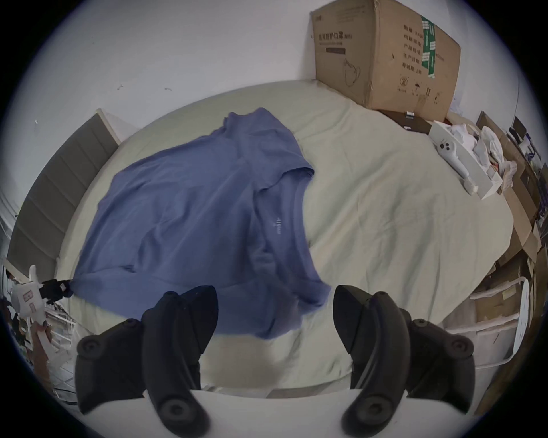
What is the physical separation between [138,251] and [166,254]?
0.07 meters

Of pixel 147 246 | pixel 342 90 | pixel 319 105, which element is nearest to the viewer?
pixel 147 246

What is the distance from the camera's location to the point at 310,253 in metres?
0.18

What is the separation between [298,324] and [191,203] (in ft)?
0.77

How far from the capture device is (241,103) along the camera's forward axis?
1.742 feet

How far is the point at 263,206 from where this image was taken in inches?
8.85

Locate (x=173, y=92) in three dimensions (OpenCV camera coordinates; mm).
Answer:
(-631, -799, 681)

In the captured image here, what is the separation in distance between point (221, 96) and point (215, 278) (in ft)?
2.99

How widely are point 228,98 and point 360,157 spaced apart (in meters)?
0.71

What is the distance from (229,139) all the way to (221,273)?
0.998 ft

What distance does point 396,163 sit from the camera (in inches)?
9.96

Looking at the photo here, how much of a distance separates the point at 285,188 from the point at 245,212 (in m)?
0.07

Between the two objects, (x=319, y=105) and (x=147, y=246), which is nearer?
(x=147, y=246)

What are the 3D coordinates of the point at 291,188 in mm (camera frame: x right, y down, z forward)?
(26, -45, 235)

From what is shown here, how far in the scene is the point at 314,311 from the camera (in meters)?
0.15

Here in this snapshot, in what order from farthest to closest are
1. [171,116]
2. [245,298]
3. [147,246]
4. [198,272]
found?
1. [171,116]
2. [147,246]
3. [198,272]
4. [245,298]

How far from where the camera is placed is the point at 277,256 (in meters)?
0.19

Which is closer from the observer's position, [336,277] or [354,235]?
[336,277]

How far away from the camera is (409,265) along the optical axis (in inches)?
6.06

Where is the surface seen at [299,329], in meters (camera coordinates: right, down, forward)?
(0.027, 0.113, 0.140)

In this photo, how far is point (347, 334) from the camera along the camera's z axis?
0.08 meters

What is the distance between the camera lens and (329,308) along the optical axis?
14.8 cm

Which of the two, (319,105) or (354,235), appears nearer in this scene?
(354,235)
